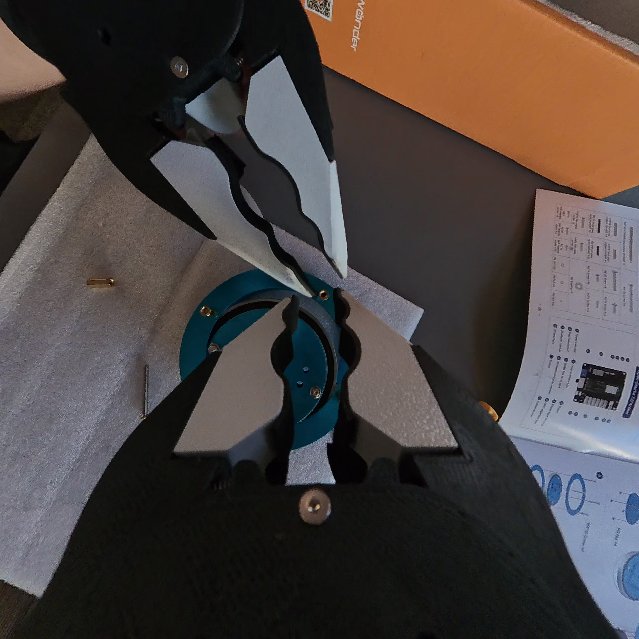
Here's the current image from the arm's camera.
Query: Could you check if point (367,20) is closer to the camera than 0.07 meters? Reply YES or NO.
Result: NO.
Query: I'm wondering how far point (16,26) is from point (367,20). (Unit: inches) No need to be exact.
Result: 8 inches.
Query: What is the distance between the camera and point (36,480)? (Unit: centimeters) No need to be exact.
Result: 19 centimeters.
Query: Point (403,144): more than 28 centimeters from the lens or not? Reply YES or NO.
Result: NO.
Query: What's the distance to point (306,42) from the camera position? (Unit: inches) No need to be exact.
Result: 4 inches.
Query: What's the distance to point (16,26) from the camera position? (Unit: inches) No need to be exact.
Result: 5 inches.
